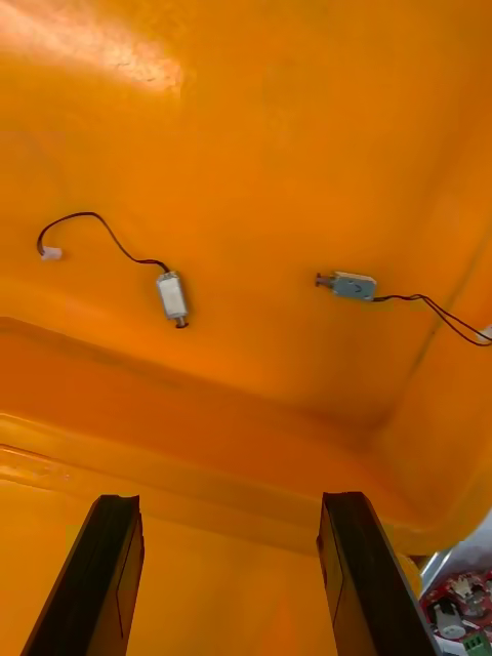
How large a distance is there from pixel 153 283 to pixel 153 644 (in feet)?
0.868

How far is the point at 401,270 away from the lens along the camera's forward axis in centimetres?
20.4

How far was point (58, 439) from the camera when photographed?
15.5cm

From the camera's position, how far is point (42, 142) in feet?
0.587

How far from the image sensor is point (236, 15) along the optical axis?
16.7 cm

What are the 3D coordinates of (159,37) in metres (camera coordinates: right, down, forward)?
(-0.032, -0.118, 0.168)

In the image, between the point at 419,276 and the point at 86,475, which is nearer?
the point at 86,475

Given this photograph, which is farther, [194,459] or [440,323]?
[440,323]

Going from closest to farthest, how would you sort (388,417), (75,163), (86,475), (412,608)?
(412,608)
(86,475)
(75,163)
(388,417)

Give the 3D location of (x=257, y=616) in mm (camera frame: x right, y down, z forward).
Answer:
(15, 210, 280)

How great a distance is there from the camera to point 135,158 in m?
0.182

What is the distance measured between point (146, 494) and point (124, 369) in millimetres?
63

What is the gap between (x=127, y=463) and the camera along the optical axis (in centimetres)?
15.9

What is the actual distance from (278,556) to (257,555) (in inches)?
0.54

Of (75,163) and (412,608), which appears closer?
(412,608)

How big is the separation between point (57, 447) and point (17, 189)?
118 millimetres

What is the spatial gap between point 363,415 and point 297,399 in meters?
0.040

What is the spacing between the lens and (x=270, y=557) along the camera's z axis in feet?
0.863

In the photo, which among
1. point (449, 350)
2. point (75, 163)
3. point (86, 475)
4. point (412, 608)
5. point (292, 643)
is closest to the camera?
point (412, 608)

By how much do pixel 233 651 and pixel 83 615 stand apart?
0.294 m

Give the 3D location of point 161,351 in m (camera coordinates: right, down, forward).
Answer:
(-0.040, 0.017, 0.213)

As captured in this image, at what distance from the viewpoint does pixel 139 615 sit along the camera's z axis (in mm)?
275

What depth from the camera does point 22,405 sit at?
15.7 cm
